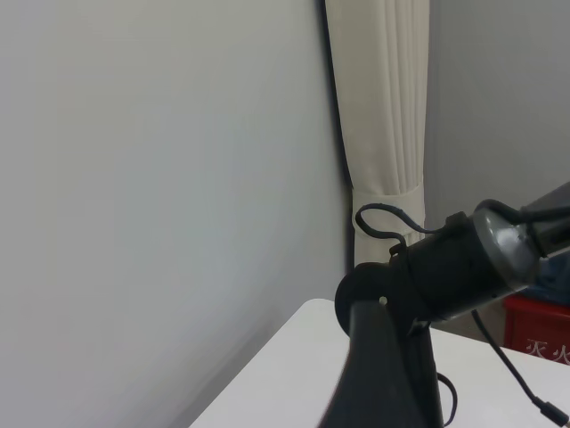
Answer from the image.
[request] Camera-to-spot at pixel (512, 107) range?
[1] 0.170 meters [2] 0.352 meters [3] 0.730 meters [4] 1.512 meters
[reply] 4
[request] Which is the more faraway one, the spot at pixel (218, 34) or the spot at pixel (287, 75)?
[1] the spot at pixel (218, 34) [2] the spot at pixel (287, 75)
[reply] 2
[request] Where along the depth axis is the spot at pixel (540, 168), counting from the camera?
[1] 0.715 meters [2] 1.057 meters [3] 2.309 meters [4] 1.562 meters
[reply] 4
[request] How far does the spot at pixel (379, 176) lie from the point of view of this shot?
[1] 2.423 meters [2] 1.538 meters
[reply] 2
